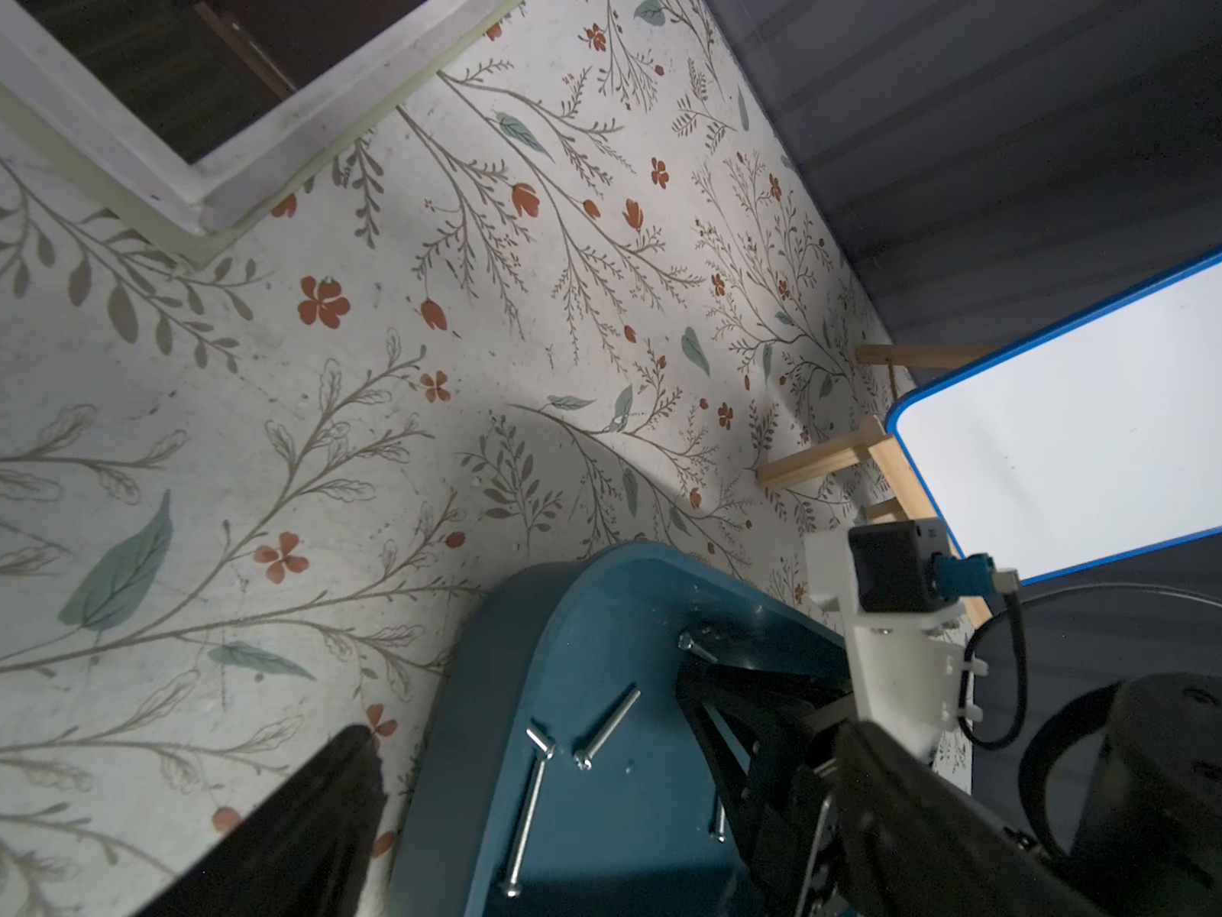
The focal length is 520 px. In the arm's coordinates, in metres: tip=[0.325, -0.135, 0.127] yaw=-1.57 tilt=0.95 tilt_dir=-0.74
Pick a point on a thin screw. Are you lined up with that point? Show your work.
Thin screw: pixel (612, 724)
Where the gripper would land if it went straight down: (379, 661)
Gap right in the image ≈ 0.104 m
Gap up in the image ≈ -0.038 m
Image right, in the arm's axes = (cos(yaw), sin(yaw)) = (cos(-1.57), sin(-1.57)) = (0.001, -1.000)
Image up, in the arm's axes = (-sin(yaw), cos(yaw)) = (1.000, 0.001)
Move = gap right × image right + gap up × image up = 0.104 × (0.001, -1.000) + (-0.038) × (1.000, 0.001) = (-0.038, -0.104) m
Goal = tip + move = (0.325, -0.135) + (-0.038, -0.104) = (0.287, -0.239) m
Length of the move = √((-0.038)² + (-0.104)²) = 0.111 m
Lined up (within 0.02 m)? 0.111 ≥ 0.02, so no
